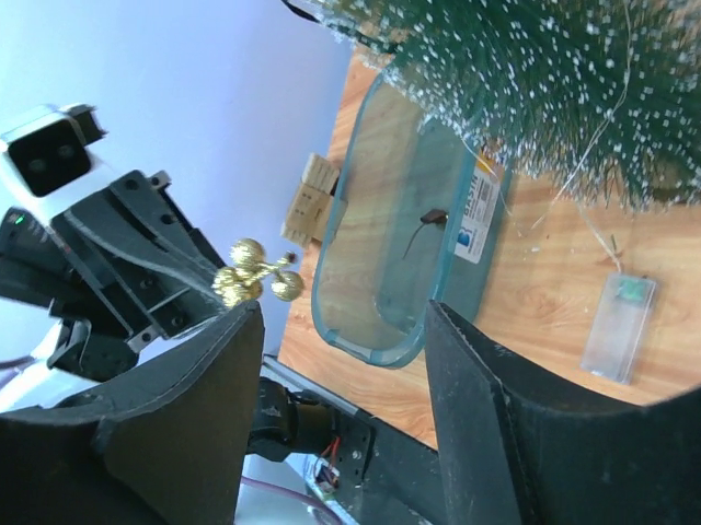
* **the gold ball ornament @ (287, 287) depth from viewpoint (inches):** 8.0
* **TCP lateral offset to the gold ball ornament @ (287, 287) (inches; use signs: + is right):** -0.7
* **the tree forward distance from tips along the tool axis (inches):** 3.7
* **L/R of the tree w.r.t. gripper:** right
